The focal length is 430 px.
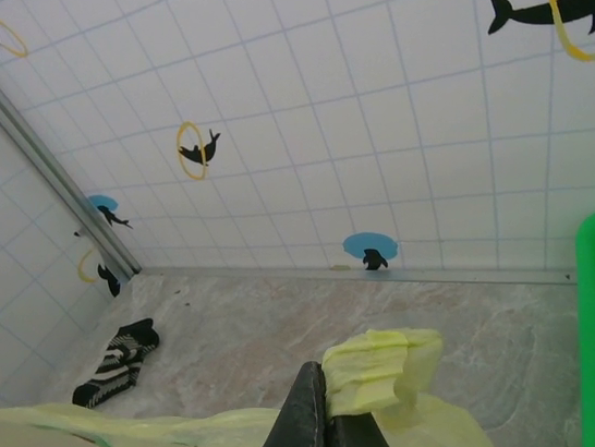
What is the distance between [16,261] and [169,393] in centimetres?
39.4

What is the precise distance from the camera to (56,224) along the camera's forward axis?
0.845m

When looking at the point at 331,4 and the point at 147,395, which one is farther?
the point at 147,395

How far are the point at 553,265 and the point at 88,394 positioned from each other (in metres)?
0.707

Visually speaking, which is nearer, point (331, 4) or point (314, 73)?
point (331, 4)

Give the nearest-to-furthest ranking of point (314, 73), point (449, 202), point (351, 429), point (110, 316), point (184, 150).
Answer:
1. point (351, 429)
2. point (314, 73)
3. point (449, 202)
4. point (184, 150)
5. point (110, 316)

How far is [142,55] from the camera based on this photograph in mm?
593

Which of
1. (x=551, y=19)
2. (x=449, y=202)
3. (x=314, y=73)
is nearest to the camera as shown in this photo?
(x=551, y=19)

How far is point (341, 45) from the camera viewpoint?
0.483m

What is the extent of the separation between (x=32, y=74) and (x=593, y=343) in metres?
0.834

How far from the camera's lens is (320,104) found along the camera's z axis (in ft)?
1.777

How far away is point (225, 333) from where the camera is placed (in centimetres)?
68.1

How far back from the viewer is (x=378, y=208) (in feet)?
2.024

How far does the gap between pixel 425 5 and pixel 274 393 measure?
0.489 metres

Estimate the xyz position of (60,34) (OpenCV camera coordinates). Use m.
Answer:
(-0.338, -0.270, 0.620)

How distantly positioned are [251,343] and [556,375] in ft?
1.320

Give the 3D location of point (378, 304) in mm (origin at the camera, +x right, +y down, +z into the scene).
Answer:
(118, 117, 611)

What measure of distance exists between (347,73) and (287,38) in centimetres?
8.1

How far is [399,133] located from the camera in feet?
1.731

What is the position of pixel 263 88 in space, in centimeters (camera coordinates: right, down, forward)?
(-4.4, -17.5, 55.9)

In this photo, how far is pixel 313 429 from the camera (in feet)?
0.210

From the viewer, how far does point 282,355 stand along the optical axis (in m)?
0.601

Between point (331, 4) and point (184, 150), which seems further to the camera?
point (184, 150)
